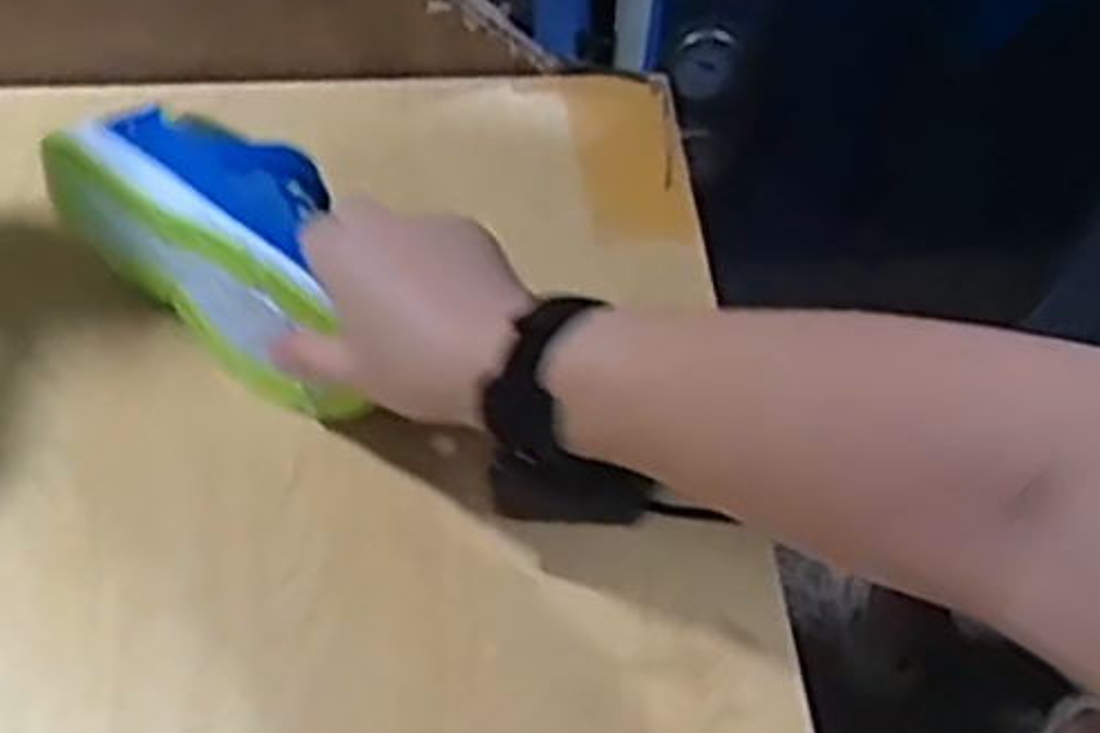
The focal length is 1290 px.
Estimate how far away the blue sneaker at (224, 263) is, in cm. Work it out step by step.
Edge pixels: (51, 133), (368, 409)
Actual size across the line of sight: about 21.3 cm
Size in the image = sqrt((368 - 51)^2 + (409 - 133)^2) = 420 px
Depth = focal length * actual size / size in the image = 1290 * 21.3 / 420 = 65.4 cm
